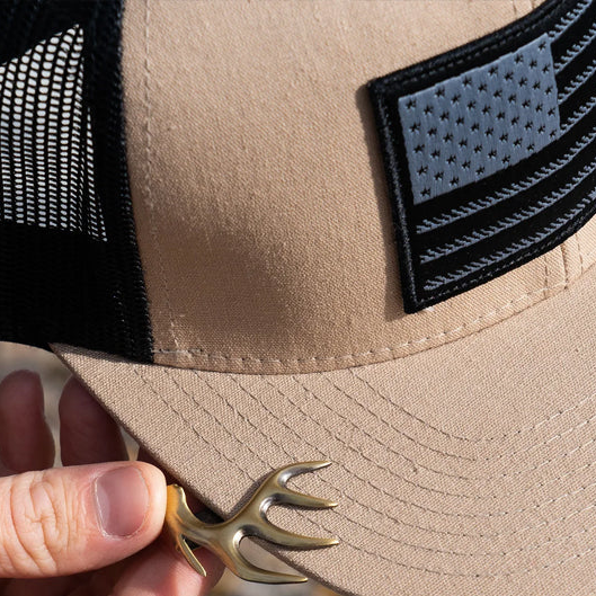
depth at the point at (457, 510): 41 cm.
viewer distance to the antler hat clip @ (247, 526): 41 cm.
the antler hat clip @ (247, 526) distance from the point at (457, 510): 5 cm.
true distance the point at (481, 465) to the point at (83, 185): 12 cm.
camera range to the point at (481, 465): 41 cm.
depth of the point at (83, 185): 41 cm.
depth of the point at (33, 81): 40 cm.
